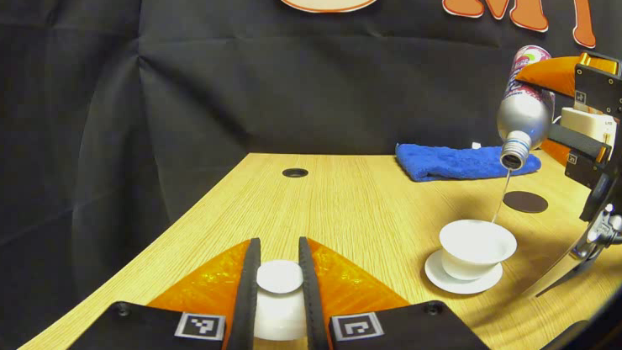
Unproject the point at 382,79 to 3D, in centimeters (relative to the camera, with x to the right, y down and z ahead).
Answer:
(17.6, -24.7, 58.3)

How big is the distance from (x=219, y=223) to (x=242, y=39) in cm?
48.3

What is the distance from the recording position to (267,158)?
0.687m

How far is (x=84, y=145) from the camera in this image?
15.07 inches

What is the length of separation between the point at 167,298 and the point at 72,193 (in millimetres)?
481

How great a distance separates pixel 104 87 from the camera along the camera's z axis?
15.95 inches

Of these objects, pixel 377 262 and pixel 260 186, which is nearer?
pixel 377 262

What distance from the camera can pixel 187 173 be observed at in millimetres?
672

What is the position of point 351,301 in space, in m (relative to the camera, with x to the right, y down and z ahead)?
(0.017, 0.056, 0.093)

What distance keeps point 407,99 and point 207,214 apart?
0.525 m

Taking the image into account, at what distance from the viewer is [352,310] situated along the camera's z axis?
8.8cm

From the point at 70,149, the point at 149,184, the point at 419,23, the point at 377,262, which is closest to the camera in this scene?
the point at 377,262

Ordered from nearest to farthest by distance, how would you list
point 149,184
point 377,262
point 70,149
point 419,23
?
point 377,262 < point 70,149 < point 419,23 < point 149,184

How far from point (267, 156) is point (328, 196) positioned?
27.7 cm

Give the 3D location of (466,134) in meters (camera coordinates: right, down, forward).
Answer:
(0.422, -0.103, 0.629)

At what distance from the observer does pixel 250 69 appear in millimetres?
585

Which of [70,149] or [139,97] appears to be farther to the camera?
[139,97]

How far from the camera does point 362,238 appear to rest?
13.92 inches

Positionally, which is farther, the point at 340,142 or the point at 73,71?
the point at 340,142

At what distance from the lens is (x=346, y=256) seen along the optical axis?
31.4cm

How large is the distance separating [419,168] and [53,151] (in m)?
0.715

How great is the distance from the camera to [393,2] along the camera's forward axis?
1.587 feet

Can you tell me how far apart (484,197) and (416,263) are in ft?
0.824
